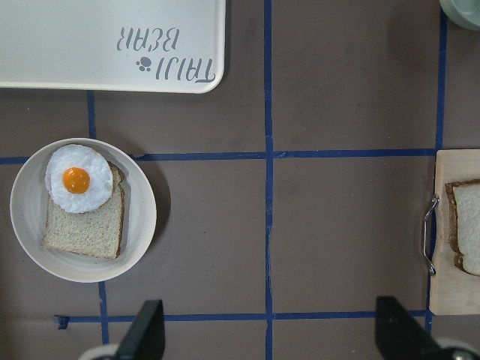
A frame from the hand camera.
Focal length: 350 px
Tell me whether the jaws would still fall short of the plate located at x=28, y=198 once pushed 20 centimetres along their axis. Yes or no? yes
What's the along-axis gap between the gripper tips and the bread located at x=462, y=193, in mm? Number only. 310
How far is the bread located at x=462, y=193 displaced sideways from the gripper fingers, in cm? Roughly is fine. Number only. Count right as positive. +28
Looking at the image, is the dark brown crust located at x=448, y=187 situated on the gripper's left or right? right
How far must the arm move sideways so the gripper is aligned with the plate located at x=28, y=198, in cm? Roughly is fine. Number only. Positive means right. -31
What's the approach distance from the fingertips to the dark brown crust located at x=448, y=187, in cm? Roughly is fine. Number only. 32
